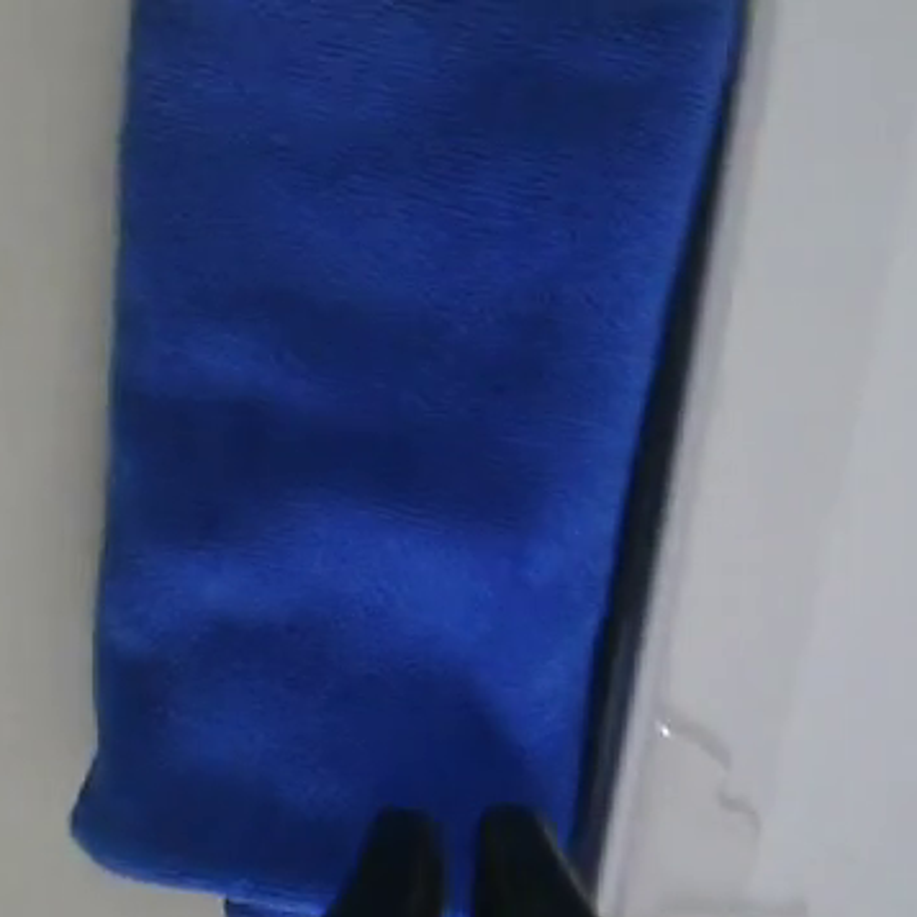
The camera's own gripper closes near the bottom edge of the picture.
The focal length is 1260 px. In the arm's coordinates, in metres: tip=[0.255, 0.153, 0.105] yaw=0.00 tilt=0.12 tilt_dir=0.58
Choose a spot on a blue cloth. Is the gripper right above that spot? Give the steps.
Blue cloth: pixel (409, 211)
Where the gripper would land: (410, 618)
Error right in the image ≈ -0.001 m
Error up in the image ≈ 0.062 m
Image right, in the arm's axes = (cos(yaw), sin(yaw)) = (cos(0.00), sin(0.00)) = (1.000, 0.000)
Image up, in the arm's axes = (-sin(yaw), cos(yaw)) = (0.000, 1.000)
Move = error right * image right + error up * image up = -0.001 * (1.000, 0.000) + 0.062 * (0.000, 1.000) = (-0.001, 0.062) m
New position = tip + move = (0.255, 0.153) + (-0.001, 0.062) = (0.254, 0.215) m
Distance to move = sqrt((-0.001)^2 + 0.062^2) = 0.062 m
Lined up (within 0.02 m)? 0.062 >= 0.02, so no
